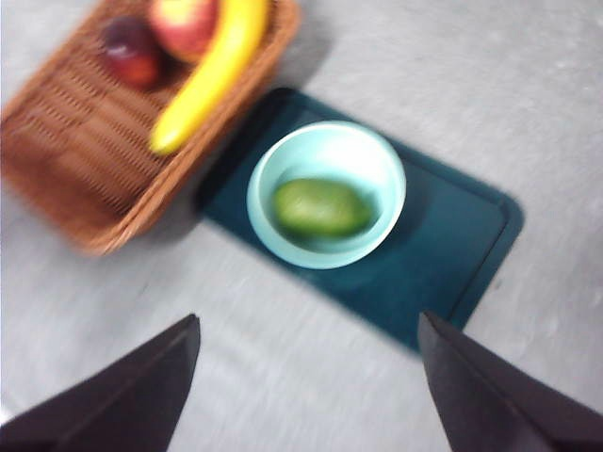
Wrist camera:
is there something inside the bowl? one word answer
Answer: yes
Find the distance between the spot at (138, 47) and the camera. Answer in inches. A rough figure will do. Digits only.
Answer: 15
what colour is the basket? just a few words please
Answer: brownish orange
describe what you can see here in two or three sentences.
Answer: a light bowl with a green, oval fruit in it sits on a dark tray, on a grey surface. at the upper left there's a brown basket holding a banana and a couple of reddish round fruits. two dark gripper fingers poke in from the bottom of the view.
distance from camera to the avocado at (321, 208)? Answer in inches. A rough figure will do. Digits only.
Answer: 13
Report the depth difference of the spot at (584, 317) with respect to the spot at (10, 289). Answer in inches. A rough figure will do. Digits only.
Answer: -3
